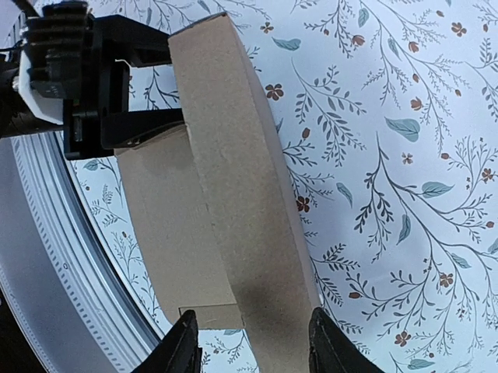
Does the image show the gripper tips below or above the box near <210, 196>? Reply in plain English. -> The gripper tips appear below the box near <210, 196> in the image.
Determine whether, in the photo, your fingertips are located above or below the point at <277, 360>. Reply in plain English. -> The fingertips appear above the point at <277, 360> in the photo.
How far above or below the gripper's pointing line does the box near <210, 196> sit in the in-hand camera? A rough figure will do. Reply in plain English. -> Aligning the fingers with the box near <210, 196>, as seen in the wrist camera, takes a vertical move of 3 cm up.
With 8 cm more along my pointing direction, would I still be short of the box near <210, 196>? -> No
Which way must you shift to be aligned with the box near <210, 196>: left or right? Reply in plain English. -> To bring the tool in line with the box near <210, 196>, nudge it left.
